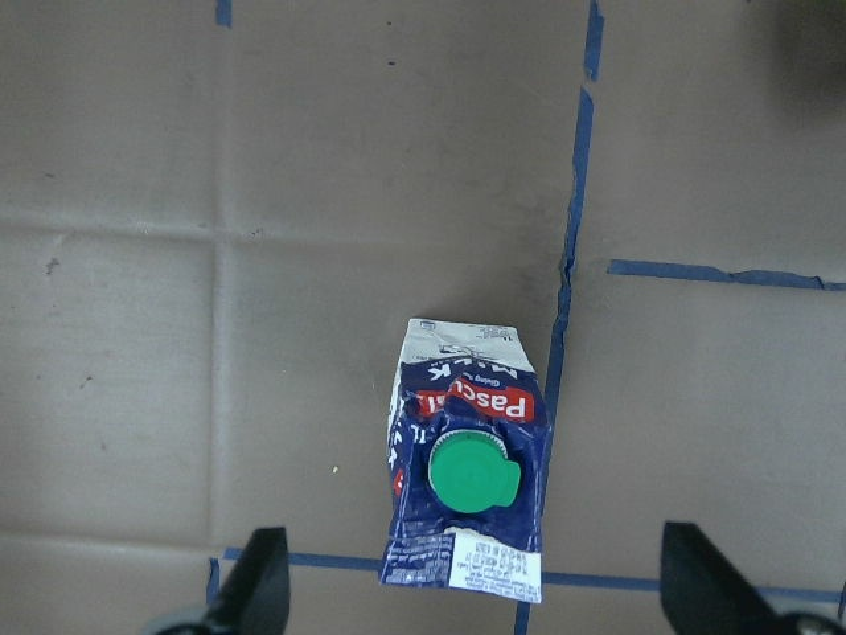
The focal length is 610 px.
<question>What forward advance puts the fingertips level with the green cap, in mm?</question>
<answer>81</answer>
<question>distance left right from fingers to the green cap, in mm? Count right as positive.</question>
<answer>6</answer>
